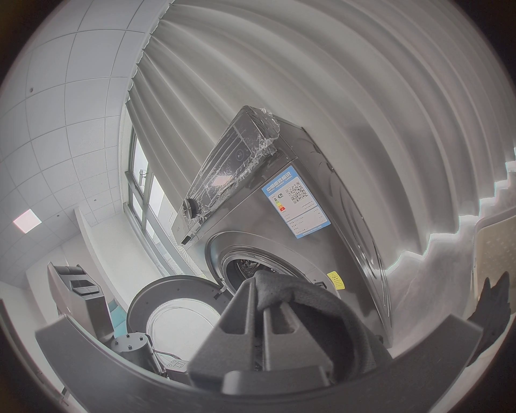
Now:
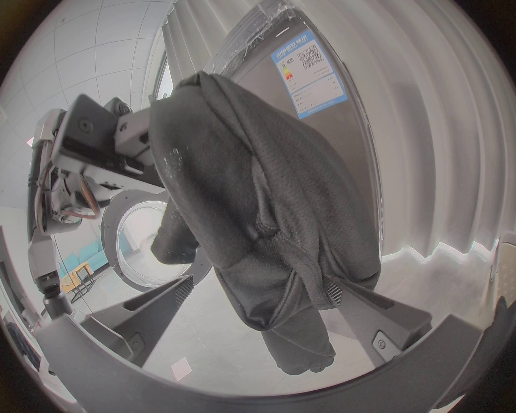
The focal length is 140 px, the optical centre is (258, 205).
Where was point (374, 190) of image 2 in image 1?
[360, 270]
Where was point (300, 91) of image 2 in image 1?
[293, 219]
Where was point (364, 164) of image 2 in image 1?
[349, 259]
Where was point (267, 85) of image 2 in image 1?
[264, 213]
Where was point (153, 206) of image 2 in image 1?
[175, 305]
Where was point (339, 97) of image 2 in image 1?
[324, 223]
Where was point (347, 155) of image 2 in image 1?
[337, 256]
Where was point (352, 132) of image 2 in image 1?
[338, 244]
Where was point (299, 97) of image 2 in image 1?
[294, 224]
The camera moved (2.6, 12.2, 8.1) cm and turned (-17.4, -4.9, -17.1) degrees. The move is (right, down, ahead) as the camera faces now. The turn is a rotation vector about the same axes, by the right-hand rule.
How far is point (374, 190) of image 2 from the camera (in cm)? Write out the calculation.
Match in image 1: (360, 270)
Lens distortion: too large to triangulate
Estimated depth ≈ 14.1 cm
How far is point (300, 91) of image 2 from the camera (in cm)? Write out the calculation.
Match in image 1: (293, 219)
Lens distortion: too large to triangulate
Estimated depth ≈ 14.4 cm
